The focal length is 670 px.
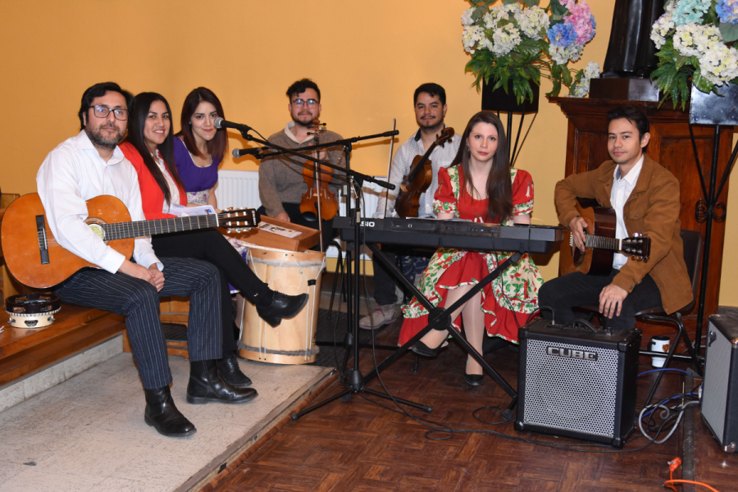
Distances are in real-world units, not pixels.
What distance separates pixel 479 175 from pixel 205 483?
185 centimetres

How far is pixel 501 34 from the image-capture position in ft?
12.4

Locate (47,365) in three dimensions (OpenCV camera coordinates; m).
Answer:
(-1.42, 0.53, 2.96)

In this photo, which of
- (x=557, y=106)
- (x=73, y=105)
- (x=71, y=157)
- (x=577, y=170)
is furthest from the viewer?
(x=73, y=105)

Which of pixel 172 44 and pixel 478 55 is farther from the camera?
pixel 172 44

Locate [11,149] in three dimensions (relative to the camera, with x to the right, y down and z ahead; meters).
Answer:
(-3.02, -0.81, 5.66)

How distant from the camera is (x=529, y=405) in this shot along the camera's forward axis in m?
2.61

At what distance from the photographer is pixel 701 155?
349 centimetres

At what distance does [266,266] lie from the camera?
127 inches

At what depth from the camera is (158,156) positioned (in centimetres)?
322

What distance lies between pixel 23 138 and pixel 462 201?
4.17 meters

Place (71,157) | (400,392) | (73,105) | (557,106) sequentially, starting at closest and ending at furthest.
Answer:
(71,157)
(400,392)
(557,106)
(73,105)

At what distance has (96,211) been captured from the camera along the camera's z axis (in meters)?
2.65

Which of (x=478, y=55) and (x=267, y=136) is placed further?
(x=267, y=136)

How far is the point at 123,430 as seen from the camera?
2.63 metres

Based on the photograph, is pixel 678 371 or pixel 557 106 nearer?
pixel 678 371

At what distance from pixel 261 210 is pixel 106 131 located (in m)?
1.73

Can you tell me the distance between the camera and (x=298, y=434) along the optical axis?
267 cm

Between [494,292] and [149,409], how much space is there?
5.32 ft

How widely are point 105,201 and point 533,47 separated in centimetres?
252

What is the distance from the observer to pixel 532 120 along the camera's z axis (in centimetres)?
454

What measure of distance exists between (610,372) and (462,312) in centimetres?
91

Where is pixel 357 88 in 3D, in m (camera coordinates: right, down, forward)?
(-0.08, -1.16, 4.91)
